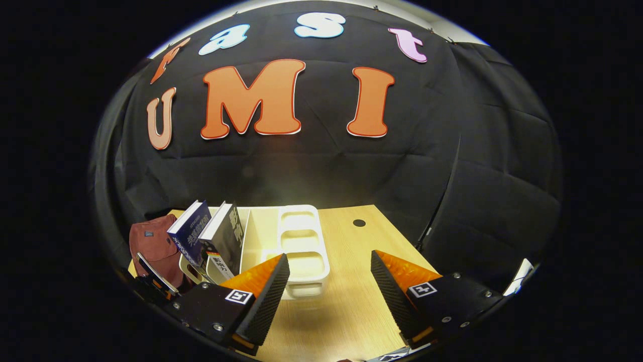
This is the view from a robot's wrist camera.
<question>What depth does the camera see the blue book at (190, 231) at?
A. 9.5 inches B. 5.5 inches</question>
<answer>A. 9.5 inches</answer>
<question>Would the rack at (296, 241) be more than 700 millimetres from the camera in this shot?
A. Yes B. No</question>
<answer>B. No</answer>
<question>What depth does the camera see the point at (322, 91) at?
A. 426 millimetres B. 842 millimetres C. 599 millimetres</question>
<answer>A. 426 millimetres</answer>
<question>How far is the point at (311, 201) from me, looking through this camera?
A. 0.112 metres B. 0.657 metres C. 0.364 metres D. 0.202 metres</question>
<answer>B. 0.657 metres</answer>
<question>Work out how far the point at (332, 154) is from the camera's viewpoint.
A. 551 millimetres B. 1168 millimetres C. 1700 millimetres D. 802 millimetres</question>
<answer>A. 551 millimetres</answer>
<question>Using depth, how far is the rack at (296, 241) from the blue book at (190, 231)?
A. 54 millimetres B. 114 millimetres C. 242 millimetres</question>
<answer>C. 242 millimetres</answer>
